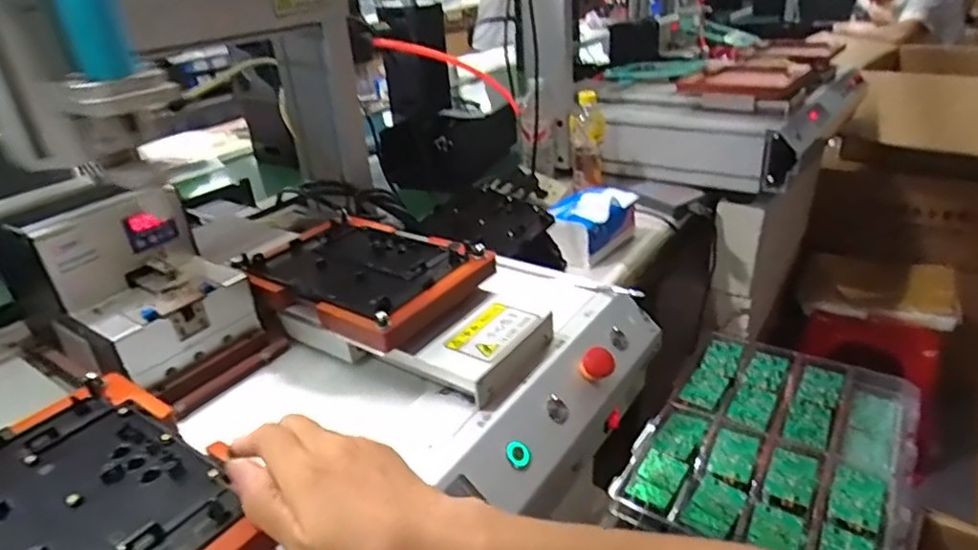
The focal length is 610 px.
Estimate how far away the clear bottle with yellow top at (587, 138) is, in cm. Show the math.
Opposite edges: (583, 89), (593, 185)
Physical span ≈ 18.8 cm
Span in the image = √((593 − 583)² + (185 − 89)²) = 97 px
Distance = focal length × physical span ÷ span in the image = 610 × 18.8 ÷ 97 = 118.2 cm
